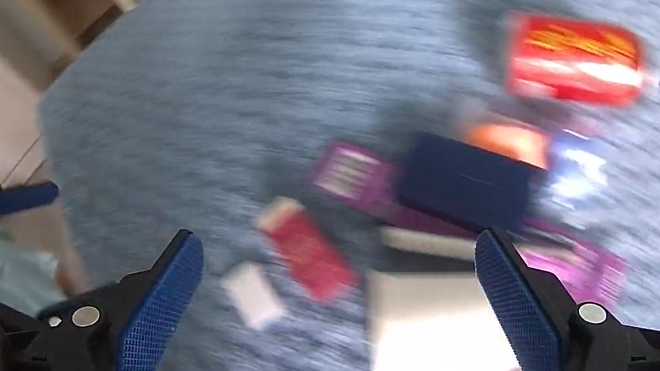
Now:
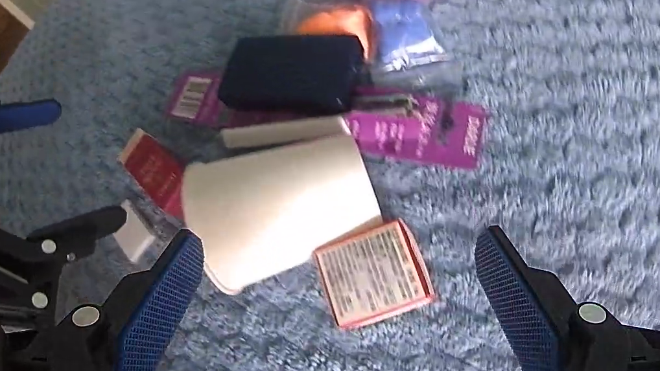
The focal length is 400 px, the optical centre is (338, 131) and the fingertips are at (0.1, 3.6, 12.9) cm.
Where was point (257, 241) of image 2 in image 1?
[421, 359]
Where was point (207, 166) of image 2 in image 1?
[402, 281]
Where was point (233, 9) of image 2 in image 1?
[392, 80]
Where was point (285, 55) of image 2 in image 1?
[462, 167]
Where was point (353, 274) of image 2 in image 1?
out of view
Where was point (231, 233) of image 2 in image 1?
[403, 349]
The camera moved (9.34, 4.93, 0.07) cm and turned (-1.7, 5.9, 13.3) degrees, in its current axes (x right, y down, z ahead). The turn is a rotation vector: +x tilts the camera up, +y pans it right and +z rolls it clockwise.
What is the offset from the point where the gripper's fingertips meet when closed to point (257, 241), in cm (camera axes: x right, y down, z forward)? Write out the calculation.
In image 1: (421, 359)
Lens distortion: too large to triangulate
Depth ≈ 17.4 cm
Right of the camera ≈ -3.7 cm
Down from the camera ≈ 5.0 cm
Offset = (right, down, depth) - fingertips = (-3.7, 5.0, 17.4) - (0.1, 3.6, 12.9) = (-3.8, 1.4, 4.5) cm
Between the fingers? no
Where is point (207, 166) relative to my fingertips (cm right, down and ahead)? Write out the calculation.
In image 1: (402, 281)
Lens distortion: small
With the camera's turn undone = (402, 281) rotated by (1.7, -5.9, -13.3) degrees = (391, 252)
Shift in x = 391 - 207 = 184 px
Pixels from centre = 391 - 338 = 53 px
Depth = (focal length × move right - pixels from centre × move ahead) / shift = (400 × 9.34 - 53 × 0.07) / 184 = (3736 - 3.71) / 184 = 3732.29 / 184 = 20.3 cm
Right of the camera ≈ -7.0 cm
Down from the camera ≈ 1.9 cm
Offset = (right, down, depth) - fingertips = (-7.0, 1.9, 20.3) - (0.1, 3.6, 12.9) = (-7.1, -1.7, 7.4) cm
Between the fingers? no
